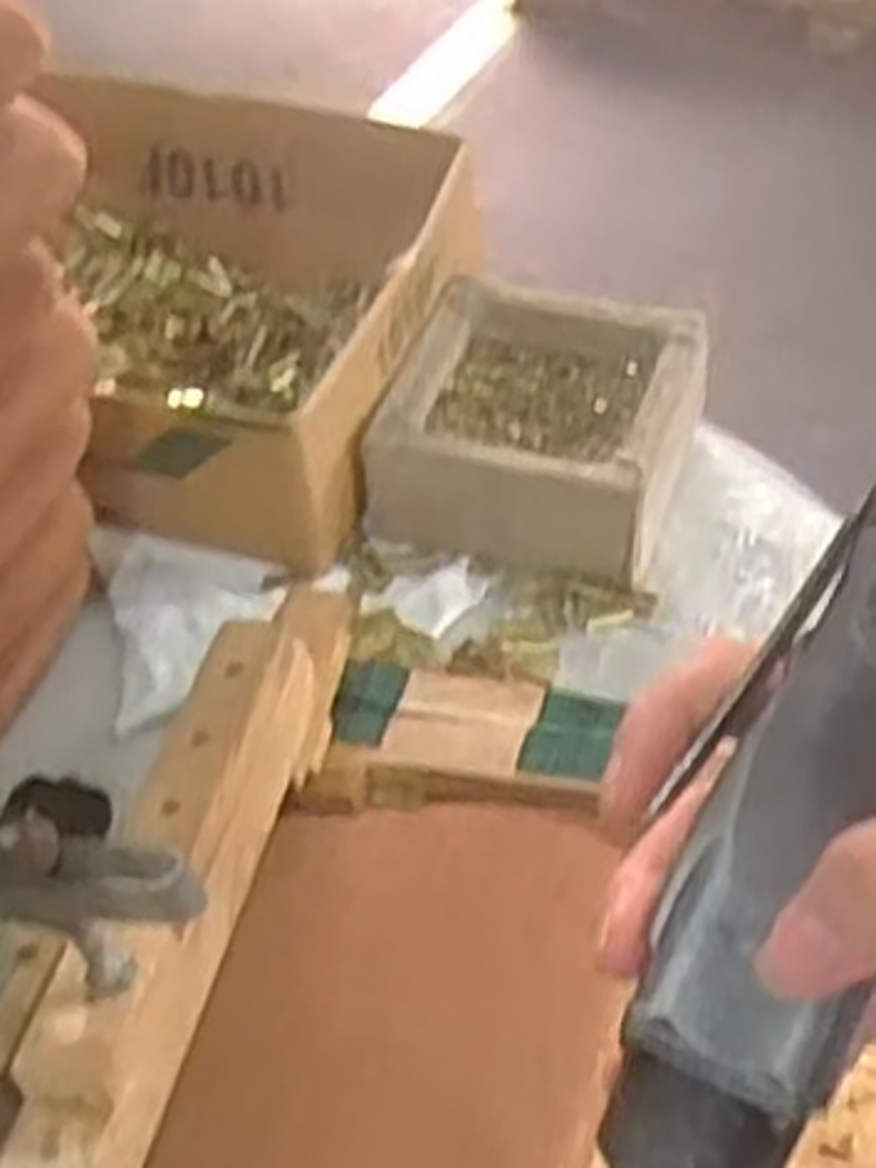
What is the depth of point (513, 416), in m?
0.90
